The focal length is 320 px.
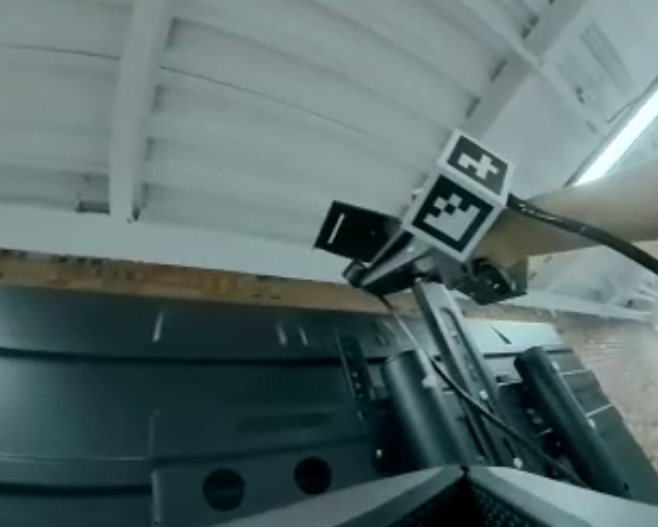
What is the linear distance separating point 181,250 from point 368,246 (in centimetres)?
114.5

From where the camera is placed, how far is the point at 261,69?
4.314 ft

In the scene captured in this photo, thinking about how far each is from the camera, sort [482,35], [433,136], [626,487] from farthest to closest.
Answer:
[433,136] > [482,35] > [626,487]

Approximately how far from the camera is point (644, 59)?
44.73 inches

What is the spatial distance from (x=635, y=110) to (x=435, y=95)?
98.1 centimetres

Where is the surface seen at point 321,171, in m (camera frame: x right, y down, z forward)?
(-0.047, -0.450, 1.643)

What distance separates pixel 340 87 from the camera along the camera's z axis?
1.392 meters

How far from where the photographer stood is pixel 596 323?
2360mm

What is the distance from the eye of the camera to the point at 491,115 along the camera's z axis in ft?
4.666

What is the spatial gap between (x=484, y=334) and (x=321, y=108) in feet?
4.091

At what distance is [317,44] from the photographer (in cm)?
126.6

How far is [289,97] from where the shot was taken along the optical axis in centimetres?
140.0

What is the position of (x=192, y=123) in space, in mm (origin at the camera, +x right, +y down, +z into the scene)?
(-601, -588, 1423)

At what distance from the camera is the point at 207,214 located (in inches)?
67.20

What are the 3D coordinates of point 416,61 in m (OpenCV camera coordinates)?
(0.320, -0.912, 1.332)

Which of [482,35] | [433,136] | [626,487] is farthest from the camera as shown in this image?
[433,136]

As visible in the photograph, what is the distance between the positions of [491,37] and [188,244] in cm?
164.5

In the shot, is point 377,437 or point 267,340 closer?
point 377,437

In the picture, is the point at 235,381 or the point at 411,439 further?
the point at 235,381

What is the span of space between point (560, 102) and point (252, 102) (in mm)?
1511

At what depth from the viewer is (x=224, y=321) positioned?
0.430 meters

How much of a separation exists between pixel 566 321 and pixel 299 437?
2.792m
